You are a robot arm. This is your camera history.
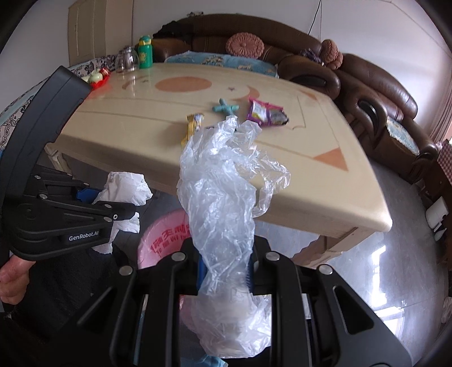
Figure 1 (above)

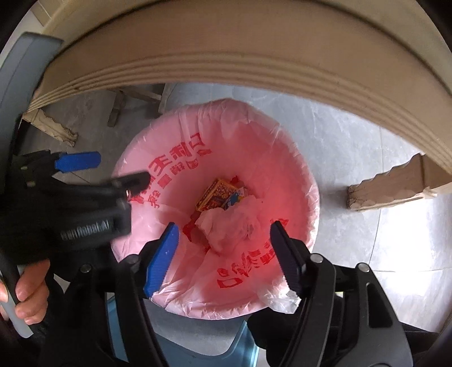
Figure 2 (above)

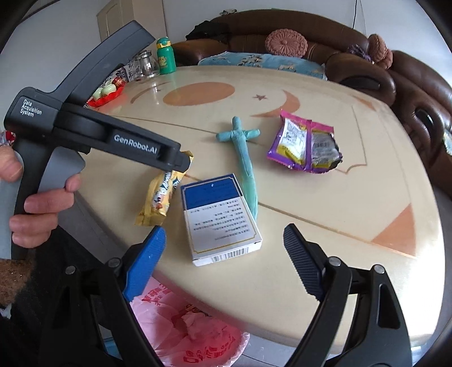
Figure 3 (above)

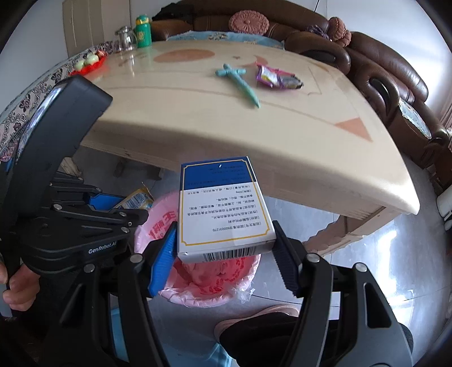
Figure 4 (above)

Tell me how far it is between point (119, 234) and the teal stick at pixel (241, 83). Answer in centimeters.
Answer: 30.6 cm
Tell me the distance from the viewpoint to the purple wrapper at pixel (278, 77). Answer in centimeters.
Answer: 35.0 cm
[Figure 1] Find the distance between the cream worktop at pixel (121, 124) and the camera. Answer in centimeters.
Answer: 34.2 cm
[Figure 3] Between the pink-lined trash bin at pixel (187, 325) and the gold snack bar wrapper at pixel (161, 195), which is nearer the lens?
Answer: the gold snack bar wrapper
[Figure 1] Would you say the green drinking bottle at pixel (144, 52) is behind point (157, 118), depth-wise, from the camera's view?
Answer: yes
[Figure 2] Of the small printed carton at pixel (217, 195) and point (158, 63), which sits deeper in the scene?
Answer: the small printed carton at pixel (217, 195)
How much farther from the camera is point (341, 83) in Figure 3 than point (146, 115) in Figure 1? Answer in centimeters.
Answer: 38.3 cm
